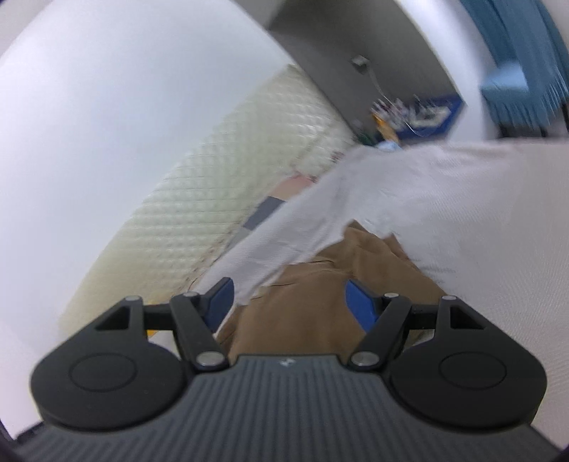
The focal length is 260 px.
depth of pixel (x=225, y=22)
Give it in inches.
43.8
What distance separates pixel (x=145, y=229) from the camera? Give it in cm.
105.3
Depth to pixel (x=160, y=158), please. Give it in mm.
1109
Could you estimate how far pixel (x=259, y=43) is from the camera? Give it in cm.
119.1
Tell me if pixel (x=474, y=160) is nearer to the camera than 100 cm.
Yes.
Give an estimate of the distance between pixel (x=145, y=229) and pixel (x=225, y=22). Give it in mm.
1162
